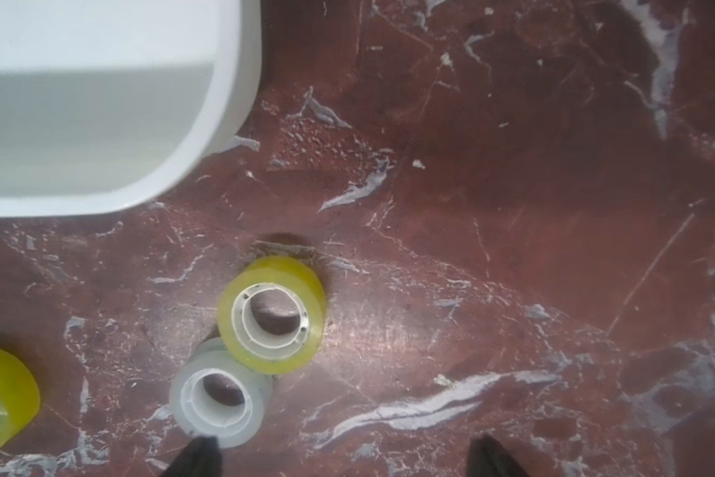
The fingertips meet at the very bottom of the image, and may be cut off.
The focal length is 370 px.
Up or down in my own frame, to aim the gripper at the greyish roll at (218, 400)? Down
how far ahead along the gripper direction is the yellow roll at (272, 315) 88mm
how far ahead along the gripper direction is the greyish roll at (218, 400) 80mm
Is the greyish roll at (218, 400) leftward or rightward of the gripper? Left
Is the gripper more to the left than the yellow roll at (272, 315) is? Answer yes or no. No
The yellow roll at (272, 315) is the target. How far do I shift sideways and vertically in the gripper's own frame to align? Left 36mm; down 25mm
